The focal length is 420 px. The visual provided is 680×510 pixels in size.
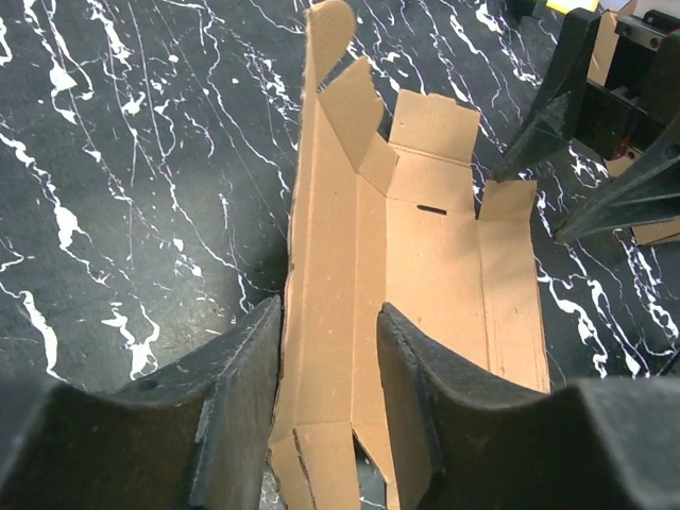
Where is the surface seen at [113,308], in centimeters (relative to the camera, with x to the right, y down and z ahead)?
(-13.5, 3.1, 25.5)

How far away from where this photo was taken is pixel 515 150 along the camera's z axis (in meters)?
0.31

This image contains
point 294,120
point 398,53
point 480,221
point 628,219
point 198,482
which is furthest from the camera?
point 398,53

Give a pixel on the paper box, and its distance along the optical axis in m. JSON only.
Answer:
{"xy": [446, 267], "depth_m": 0.348}

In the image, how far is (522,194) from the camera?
1.206 feet

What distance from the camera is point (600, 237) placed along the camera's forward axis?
0.43m

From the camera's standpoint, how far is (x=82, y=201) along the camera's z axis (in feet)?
0.88

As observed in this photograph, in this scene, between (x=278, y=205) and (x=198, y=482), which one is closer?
(x=198, y=482)

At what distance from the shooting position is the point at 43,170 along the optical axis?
266 mm

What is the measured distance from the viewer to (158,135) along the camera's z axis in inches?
11.78

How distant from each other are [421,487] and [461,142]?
35.3 cm

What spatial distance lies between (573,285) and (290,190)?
284 mm

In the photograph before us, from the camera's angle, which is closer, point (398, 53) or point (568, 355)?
point (568, 355)

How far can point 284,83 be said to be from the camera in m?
0.35

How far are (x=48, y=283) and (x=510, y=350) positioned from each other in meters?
0.34

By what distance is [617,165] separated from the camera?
18.05 inches

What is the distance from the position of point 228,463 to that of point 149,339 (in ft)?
0.68

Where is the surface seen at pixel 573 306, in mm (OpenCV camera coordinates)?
(226, 46, 387)
